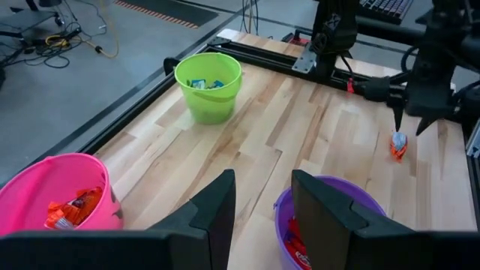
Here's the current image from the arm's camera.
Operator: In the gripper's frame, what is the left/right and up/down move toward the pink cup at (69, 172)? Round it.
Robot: left: 11 inches, down: 5 inches
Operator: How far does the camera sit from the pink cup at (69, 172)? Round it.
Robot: 15 inches
